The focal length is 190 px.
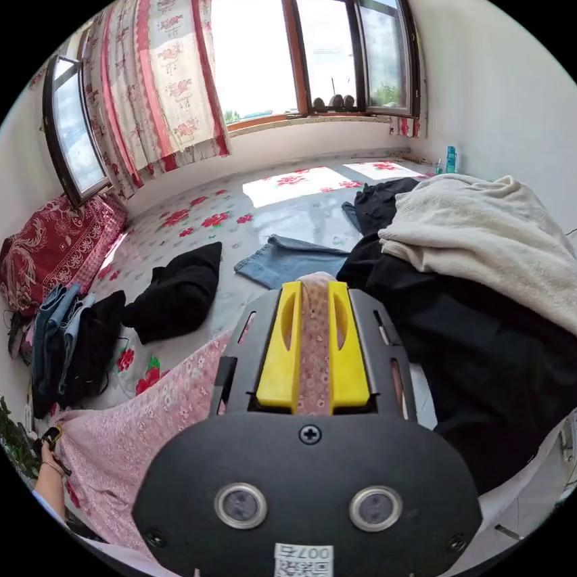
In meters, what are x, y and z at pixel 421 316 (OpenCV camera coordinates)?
(0.230, 0.050, 0.277)

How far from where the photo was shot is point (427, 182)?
0.379 metres

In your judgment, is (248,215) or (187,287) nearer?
(187,287)

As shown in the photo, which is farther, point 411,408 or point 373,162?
point 373,162

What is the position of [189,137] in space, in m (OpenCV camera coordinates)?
(-0.632, -0.917, 0.863)

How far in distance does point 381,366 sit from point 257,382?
0.048 metres

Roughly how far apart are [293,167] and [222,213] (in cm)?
67.6

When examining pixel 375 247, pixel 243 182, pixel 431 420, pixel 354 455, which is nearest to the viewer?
pixel 354 455

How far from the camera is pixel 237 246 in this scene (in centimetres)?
61.8

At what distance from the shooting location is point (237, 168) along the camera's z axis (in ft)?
3.775

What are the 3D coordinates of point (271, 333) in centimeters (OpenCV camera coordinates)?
(-0.8, 2.0, 8.4)

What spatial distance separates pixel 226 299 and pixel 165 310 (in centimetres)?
15.1

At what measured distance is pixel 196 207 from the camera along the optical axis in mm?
959

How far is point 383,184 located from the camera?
2.153ft

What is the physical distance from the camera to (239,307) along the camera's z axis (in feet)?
1.455

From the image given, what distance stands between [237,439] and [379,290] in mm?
350

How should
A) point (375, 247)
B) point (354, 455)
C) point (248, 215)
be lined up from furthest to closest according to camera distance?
1. point (248, 215)
2. point (375, 247)
3. point (354, 455)

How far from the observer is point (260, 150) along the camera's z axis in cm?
109.5

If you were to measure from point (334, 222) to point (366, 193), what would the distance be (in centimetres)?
23.9

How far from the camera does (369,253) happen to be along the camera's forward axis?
420 millimetres

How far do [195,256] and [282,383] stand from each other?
0.584 meters

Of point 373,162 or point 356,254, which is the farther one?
point 373,162

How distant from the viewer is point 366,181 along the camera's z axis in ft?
2.840
